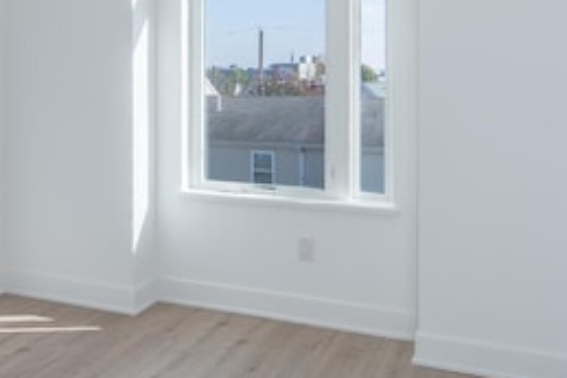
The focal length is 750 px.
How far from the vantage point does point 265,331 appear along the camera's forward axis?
416 centimetres

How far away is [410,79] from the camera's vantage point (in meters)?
4.03

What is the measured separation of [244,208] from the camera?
4363 millimetres

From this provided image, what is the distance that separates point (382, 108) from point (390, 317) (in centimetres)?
109

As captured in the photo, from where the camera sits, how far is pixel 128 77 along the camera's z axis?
4.16 metres

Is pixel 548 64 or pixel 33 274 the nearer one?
pixel 548 64

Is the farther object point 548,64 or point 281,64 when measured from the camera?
point 281,64

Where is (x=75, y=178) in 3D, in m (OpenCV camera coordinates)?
(-1.23, -0.06, 4.33)

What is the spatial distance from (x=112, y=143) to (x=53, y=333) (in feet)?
3.59

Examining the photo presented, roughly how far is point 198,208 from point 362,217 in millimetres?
946

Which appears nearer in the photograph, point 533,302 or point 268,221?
point 533,302

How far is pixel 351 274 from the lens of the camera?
166 inches

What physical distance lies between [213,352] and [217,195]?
0.95 m

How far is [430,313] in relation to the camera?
3829 mm

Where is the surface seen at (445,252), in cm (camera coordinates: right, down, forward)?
(73, 28, 378)

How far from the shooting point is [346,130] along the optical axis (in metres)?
4.20

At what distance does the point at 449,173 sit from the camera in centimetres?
373

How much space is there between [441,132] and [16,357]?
2.29 metres

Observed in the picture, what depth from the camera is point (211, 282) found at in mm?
4477

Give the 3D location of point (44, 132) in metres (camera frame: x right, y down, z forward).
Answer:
(-1.43, -0.33, 4.35)

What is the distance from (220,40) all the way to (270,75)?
374mm
